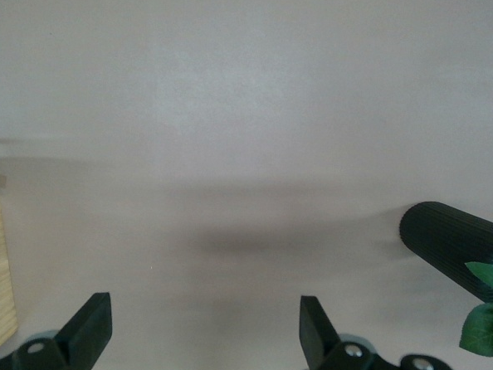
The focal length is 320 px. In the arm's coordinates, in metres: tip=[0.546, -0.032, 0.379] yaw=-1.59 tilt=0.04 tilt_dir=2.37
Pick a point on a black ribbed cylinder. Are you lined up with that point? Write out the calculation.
Black ribbed cylinder: pixel (447, 236)
Where the gripper would land: (226, 187)
Offset right in the picture: about 0.309 m
Offset up in the picture: about -0.056 m
Picture right, in the arm's axes = (cos(yaw), sin(yaw)) = (cos(-1.59), sin(-1.59)) = (-0.019, -1.000)
Picture up, in the arm's axes = (-sin(yaw), cos(yaw)) = (1.000, -0.019)
Move = offset right * picture right + offset up * picture up = 0.309 * (-0.019, -1.000) + (-0.056) * (1.000, -0.019) = (-0.062, -0.308) m
Goal = tip + move = (0.546, -0.032) + (-0.062, -0.308) = (0.484, -0.340) m
Length of the move = sqrt((-0.062)^2 + (-0.308)^2) = 0.314 m
Lined up (within 0.02 m)? 0.314 >= 0.02, so no
